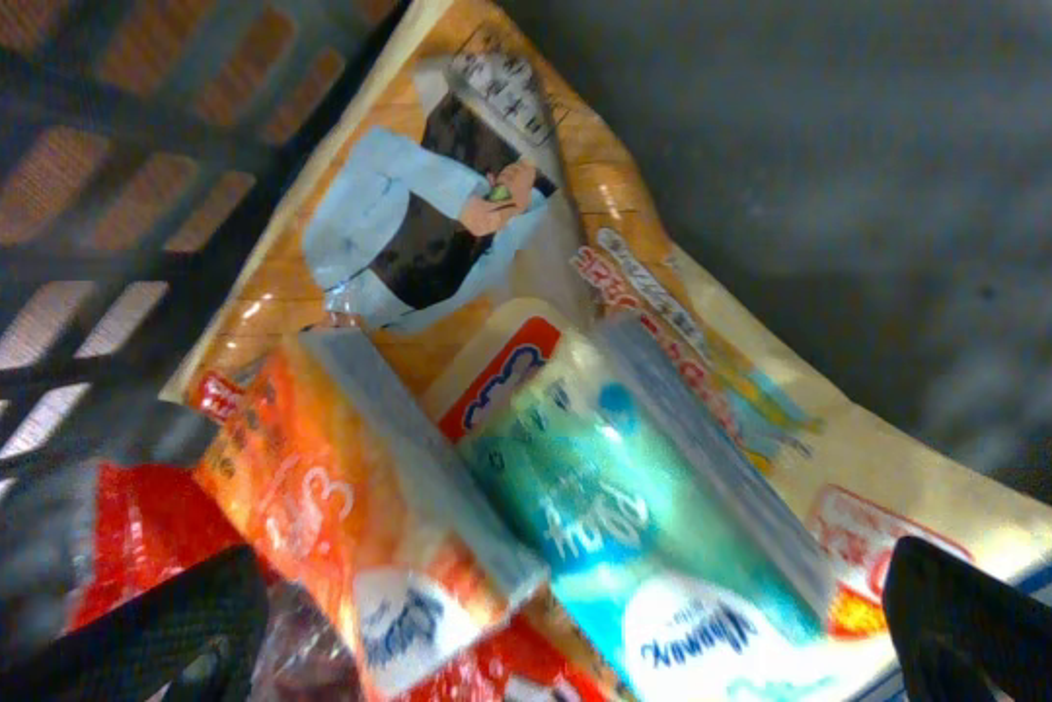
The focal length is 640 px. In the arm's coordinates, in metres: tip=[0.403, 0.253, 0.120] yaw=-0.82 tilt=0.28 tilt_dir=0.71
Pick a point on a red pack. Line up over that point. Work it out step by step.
Red pack: at (131, 537)
Going straight down, the gripper lands at: (573, 491)
Gap right in the image ≈ -0.103 m
Gap up in the image ≈ -0.020 m
Image right, in the arm's axes = (cos(yaw), sin(yaw)) = (cos(-0.82), sin(-0.82)) = (0.682, -0.731)
Image up, in the arm's axes = (-sin(yaw), cos(yaw)) = (0.731, 0.682)
Move = gap right × image right + gap up × image up = -0.103 × (0.682, -0.731) + (-0.020) × (0.731, 0.682) = (-0.085, 0.062) m
Goal = tip + move = (0.403, 0.253) + (-0.085, 0.062) = (0.318, 0.315) m
Length of the move = √((-0.085)² + 0.062²) = 0.105 m
Lined up to begin with (within 0.02 m)? 0.105 ≥ 0.02, so no
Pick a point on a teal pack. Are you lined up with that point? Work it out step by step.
Teal pack: at (626, 517)
Going straight down, the gripper lands at: (573, 491)
Gap right in the image ≈ 0.010 m
Gap up in the image ≈ -0.004 m
Image right, in the arm's axes = (cos(yaw), sin(yaw)) = (cos(-0.82), sin(-0.82)) = (0.682, -0.731)
Image up, in the arm's axes = (-sin(yaw), cos(yaw)) = (0.731, 0.682)
Move = gap right × image right + gap up × image up = 0.010 × (0.682, -0.731) + (-0.004) × (0.731, 0.682) = (0.004, -0.010) m
Goal = tip + move = (0.403, 0.253) + (0.004, -0.010) = (0.407, 0.243) m
Length of the move = √(0.004² + (-0.010)²) = 0.011 m
Lined up (within 0.02 m)? 0.011 < 0.02, so yes
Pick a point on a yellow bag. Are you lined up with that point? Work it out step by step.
Yellow bag: at (443, 195)
Going straight down, the gripper lands at: (573, 491)
Gap right in the image ≈ -0.031 m
Gap up in the image ≈ 0.059 m
Image right, in the arm's axes = (cos(yaw), sin(yaw)) = (cos(-0.82), sin(-0.82)) = (0.682, -0.731)
Image up, in the arm's axes = (-sin(yaw), cos(yaw)) = (0.731, 0.682)
Move = gap right × image right + gap up × image up = -0.031 × (0.682, -0.731) + 0.059 × (0.731, 0.682) = (0.022, 0.063) m
Goal = tip + move = (0.403, 0.253) + (0.022, 0.063) = (0.425, 0.316) m
Length of the move = √(0.022² + 0.063²) = 0.067 m
Lined up (within 0.02 m)? 0.067 ≥ 0.02, so no
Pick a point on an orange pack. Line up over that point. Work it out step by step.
Orange pack: at (326, 486)
Going straight down, the gripper lands at: (573, 491)
Gap right in the image ≈ -0.050 m
Gap up in the image ≈ 0.000 m
Image right, in the arm's axes = (cos(yaw), sin(yaw)) = (cos(-0.82), sin(-0.82)) = (0.682, -0.731)
Image up, in the arm's axes = (-sin(yaw), cos(yaw)) = (0.731, 0.682)
Move = gap right × image right + gap up × image up = -0.050 × (0.682, -0.731) + 0.000 × (0.731, 0.682) = (-0.034, 0.037) m
Goal = tip + move = (0.403, 0.253) + (-0.034, 0.037) = (0.369, 0.290) m
Length of the move = √((-0.034)² + 0.037²) = 0.050 m
Lined up to begin with (within 0.02 m)? 0.050 ≥ 0.02, so no
